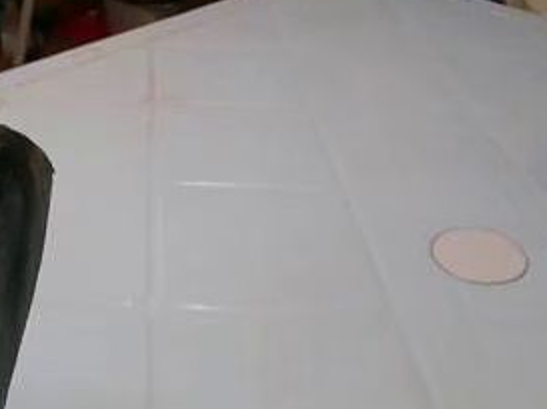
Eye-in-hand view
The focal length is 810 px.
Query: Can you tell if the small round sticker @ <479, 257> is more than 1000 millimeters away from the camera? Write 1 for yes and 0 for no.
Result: 0
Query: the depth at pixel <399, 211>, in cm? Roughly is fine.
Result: Roughly 47 centimeters from the viewpoint.
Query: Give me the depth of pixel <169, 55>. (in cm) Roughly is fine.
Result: Looks like 66 centimeters.
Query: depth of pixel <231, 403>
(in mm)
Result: Somewhere near 338 millimeters.
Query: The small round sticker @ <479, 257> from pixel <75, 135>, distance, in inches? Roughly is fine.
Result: About 11 inches, straight-line.
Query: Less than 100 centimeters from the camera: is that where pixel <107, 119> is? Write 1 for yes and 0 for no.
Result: 1
